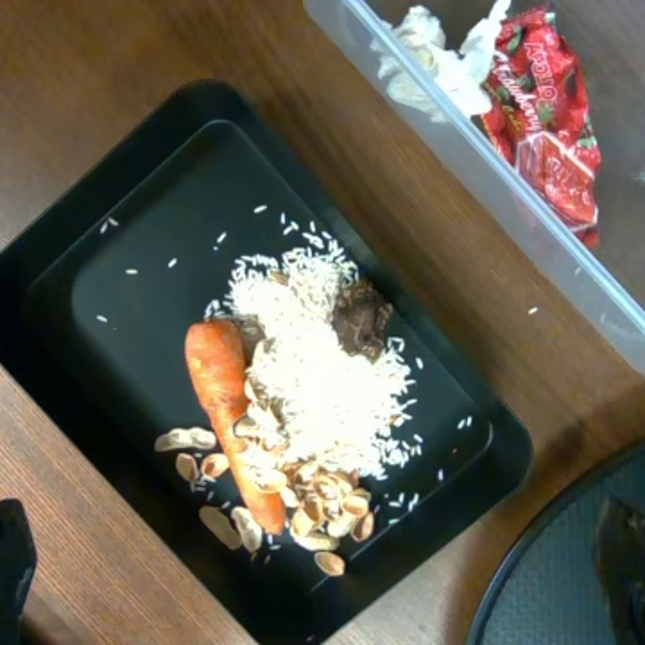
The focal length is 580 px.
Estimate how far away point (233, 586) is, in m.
0.34
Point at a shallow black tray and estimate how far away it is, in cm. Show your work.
Position in the image: (79, 323)
Opposite edges: (78, 182), (420, 564)
Size in the image = √((420 - 78)² + (564 - 182)²) = 513 px
Real size ≈ 28.1 cm
Distance from the camera = focal length × real size / size in the image = 580 × 28.1 / 513 = 31.8 cm
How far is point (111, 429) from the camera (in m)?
0.34
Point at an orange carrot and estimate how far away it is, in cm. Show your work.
Position in the image: (215, 357)
Opposite edges: (206, 321), (258, 524)
Size in the image = √((258 - 206)² + (524 - 321)²) = 210 px
Real size ≈ 12.0 cm
Distance from the camera = focal length × real size / size in the image = 580 × 12.0 / 210 = 33.1 cm
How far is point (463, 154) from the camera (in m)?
0.28
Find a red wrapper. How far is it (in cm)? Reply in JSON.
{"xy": [538, 126], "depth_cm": 31.6}
